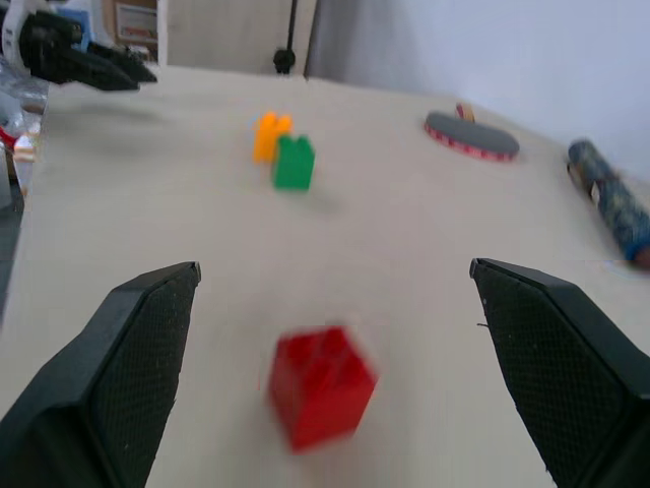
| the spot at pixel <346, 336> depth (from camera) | 0.166 metres |
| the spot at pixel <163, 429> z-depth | 0.076 metres |
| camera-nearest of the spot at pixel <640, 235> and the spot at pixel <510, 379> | The spot at pixel <510, 379> |
